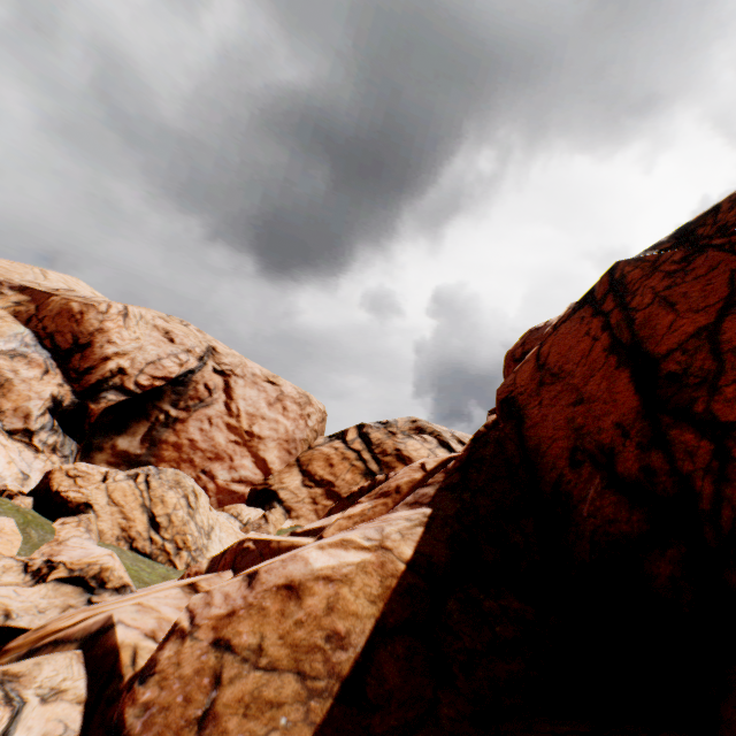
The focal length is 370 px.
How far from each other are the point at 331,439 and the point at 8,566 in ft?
95.9

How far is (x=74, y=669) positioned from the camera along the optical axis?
7797 millimetres

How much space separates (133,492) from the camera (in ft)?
65.6

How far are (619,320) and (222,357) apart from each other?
35.2 metres

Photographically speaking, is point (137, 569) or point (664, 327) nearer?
point (664, 327)

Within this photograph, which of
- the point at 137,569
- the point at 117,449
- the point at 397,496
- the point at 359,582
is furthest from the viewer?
the point at 117,449

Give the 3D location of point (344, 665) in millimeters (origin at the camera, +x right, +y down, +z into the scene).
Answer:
(-391, 4935, 6109)

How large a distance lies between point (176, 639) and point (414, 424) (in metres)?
40.3

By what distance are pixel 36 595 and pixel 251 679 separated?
10.4 meters

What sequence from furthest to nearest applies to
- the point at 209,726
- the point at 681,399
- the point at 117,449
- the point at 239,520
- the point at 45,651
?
the point at 117,449 > the point at 239,520 > the point at 45,651 > the point at 681,399 > the point at 209,726

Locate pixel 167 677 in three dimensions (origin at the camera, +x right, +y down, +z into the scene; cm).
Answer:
(-312, 482, 572)

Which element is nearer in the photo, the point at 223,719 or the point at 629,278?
the point at 223,719

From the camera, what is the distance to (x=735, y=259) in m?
8.59

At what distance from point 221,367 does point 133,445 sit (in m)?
10.3

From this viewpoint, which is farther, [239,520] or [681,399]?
[239,520]

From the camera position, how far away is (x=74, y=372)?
1093 inches

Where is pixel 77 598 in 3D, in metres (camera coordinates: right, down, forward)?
(-9.33, 7.41, 11.83)

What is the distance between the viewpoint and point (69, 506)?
17891mm

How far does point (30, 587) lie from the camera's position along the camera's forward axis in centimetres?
1170

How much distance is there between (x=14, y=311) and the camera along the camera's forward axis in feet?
93.8

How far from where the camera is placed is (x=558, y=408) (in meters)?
11.3

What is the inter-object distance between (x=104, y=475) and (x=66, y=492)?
2036mm

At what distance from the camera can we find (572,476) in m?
9.78
